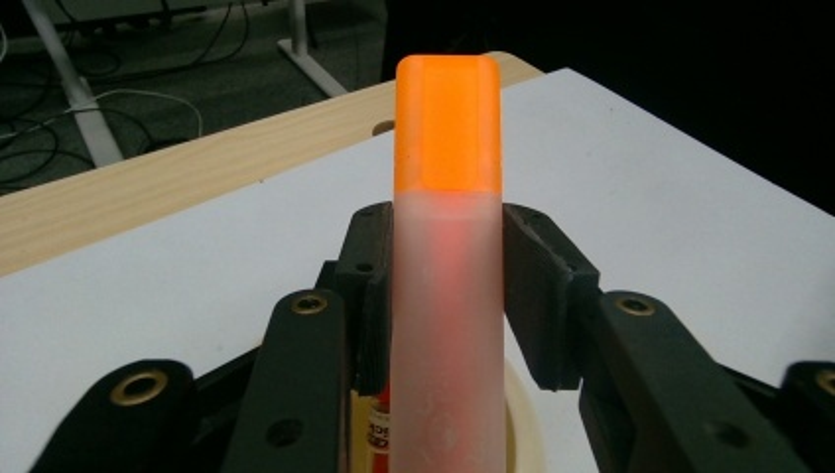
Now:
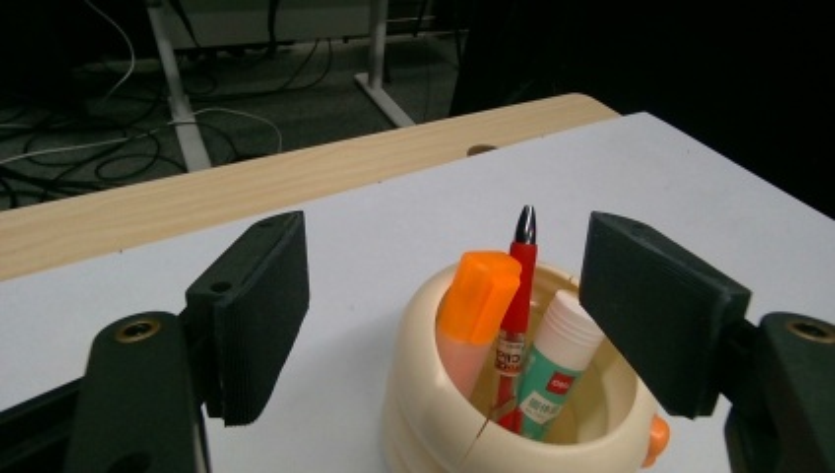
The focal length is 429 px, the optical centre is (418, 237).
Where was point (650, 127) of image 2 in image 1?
[573, 84]
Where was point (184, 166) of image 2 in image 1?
[90, 160]
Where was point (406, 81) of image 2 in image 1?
[335, 45]
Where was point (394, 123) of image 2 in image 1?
[325, 92]
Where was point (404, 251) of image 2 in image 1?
[291, 264]
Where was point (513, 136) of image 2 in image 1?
hidden
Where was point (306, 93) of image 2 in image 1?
[224, 66]
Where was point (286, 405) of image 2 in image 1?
out of view
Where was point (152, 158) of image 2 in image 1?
[51, 153]
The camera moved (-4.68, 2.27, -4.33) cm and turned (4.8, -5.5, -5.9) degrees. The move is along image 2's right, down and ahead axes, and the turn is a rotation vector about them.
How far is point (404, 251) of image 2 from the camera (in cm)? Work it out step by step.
Match in image 1: (291, 264)
Lens distortion: small
Corrected for the turn = (291, 264) rotated by (-4.8, 5.5, 5.9) degrees = (330, 288)
Disparity in x = 330 - 404 = -74 px
Pixels from centre = 330 - 418 = -88 px
Depth = (focal length × move right - pixels from centre × move ahead) / disparity = (429 × (-4.68) - (-88) × (-4.33)) / (-74) = (-2007.72 - 381.04) / (-74) = -2388.76 / (-74) = 32.3 cm
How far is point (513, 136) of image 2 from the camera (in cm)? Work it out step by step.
Match in image 1: hidden, so can't triangulate
Depth ≈ 49.8 cm
